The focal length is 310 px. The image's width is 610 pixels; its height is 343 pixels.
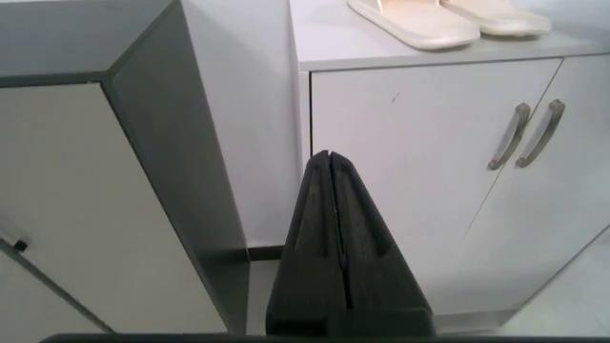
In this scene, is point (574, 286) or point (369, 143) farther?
point (574, 286)

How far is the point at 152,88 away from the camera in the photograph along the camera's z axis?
371 millimetres

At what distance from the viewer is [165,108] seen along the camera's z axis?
0.404 m

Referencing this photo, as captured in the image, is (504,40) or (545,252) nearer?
(504,40)

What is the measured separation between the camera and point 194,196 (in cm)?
49.9

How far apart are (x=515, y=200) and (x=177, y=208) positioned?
0.464 m

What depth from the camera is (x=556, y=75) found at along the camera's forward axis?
0.296 meters

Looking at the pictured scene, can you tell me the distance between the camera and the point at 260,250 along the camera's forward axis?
2.958 ft

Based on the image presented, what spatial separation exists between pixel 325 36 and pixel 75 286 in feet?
1.796

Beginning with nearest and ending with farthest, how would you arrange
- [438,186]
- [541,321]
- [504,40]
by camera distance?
[504,40]
[438,186]
[541,321]

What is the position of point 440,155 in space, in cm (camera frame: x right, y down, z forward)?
(15.9, -2.3, 36.2)

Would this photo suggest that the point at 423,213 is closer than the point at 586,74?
No

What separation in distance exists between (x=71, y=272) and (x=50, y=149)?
0.833 feet

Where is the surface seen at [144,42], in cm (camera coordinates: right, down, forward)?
(-18.3, -15.2, 35.5)

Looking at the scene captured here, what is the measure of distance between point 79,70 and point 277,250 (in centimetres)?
70.9

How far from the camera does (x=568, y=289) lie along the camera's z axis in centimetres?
82.9

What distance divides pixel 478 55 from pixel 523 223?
314 mm

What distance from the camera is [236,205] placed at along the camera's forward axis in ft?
2.582

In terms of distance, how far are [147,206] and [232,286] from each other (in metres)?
0.368

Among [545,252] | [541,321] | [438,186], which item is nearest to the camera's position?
[438,186]

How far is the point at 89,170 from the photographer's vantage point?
35.1 centimetres

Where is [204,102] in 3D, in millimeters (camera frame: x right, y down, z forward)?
(-181, -133, 568)

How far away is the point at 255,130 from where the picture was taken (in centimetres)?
63.3
